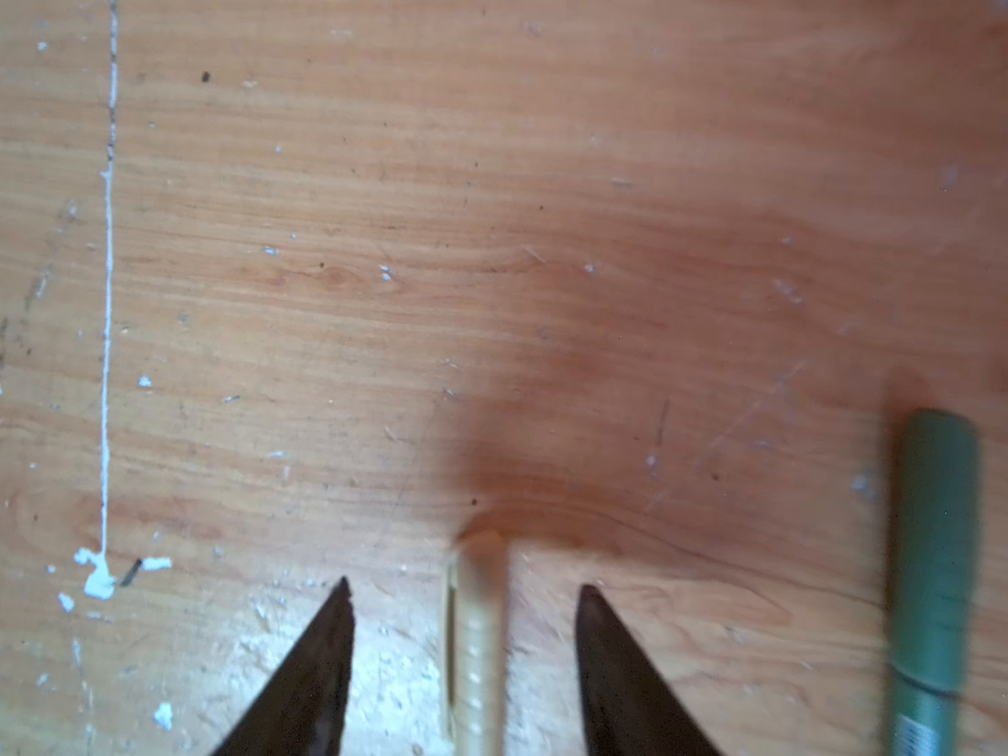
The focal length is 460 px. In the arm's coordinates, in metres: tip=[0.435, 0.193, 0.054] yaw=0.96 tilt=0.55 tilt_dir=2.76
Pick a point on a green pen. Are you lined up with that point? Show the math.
Green pen: at (939, 441)
Spot straight below the gripper: (485, 556)
Error right in the picture ≈ 0.106 m
Error up in the picture ≈ 0.033 m
Picture right, in the arm's axes = (cos(yaw), sin(yaw)) = (cos(0.96), sin(0.96)) = (0.574, 0.819)
Picture up, in the arm's axes = (-sin(yaw), cos(yaw)) = (-0.819, 0.574)
Move = error right × picture right + error up × picture up = 0.106 × (0.574, 0.819) + 0.033 × (-0.819, 0.574) = (0.034, 0.106) m
Goal = tip + move = (0.435, 0.193) + (0.034, 0.106) = (0.469, 0.299) m
Length of the move = √(0.034² + 0.106²) = 0.111 m
Lined up (within 0.02 m)? 0.111 ≥ 0.02, so no
